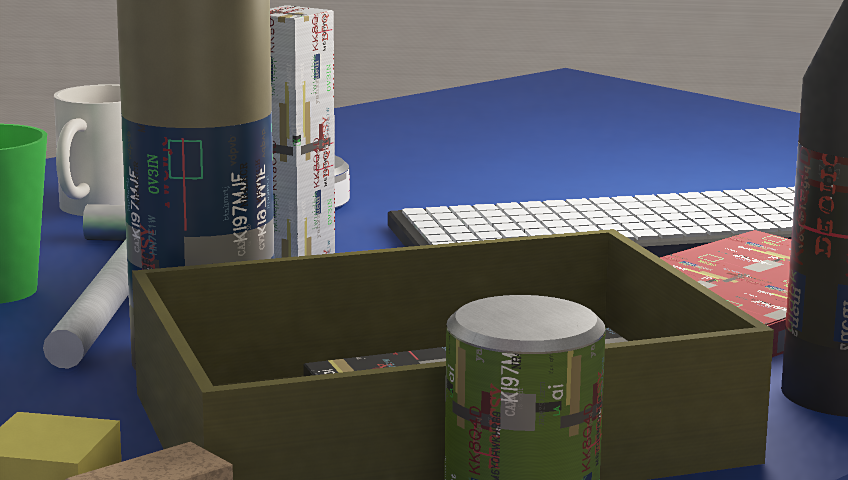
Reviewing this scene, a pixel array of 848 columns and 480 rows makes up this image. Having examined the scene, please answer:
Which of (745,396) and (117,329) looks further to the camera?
(117,329)

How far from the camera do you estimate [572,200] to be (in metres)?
1.38

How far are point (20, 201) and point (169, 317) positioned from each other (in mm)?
282

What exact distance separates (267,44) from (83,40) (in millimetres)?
3186

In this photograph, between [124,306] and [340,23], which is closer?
[124,306]

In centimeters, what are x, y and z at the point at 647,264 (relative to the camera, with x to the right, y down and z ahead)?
(13.2, 1.4, 103.1)

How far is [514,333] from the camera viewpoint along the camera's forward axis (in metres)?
0.79

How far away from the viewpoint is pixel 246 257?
1024 millimetres

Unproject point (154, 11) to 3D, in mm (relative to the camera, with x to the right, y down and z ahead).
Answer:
(-150, -127, 975)

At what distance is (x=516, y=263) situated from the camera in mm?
1067

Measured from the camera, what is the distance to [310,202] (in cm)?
119.1

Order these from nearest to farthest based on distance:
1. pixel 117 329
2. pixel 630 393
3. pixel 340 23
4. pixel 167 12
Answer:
1. pixel 630 393
2. pixel 167 12
3. pixel 117 329
4. pixel 340 23

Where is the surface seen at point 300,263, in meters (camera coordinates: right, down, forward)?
(-0.072, 0.014, 1.022)

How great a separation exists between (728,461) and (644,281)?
152 millimetres

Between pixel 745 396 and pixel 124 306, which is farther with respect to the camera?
pixel 124 306

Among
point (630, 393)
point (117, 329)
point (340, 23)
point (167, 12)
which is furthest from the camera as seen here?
point (340, 23)

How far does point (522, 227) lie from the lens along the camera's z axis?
1.30 metres

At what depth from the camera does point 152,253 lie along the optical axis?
1.02 metres

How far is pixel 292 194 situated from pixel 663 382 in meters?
0.37

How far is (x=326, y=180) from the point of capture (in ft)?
3.94

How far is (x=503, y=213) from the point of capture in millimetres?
1341

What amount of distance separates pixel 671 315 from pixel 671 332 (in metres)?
0.01

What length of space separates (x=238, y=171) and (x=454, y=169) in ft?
1.82
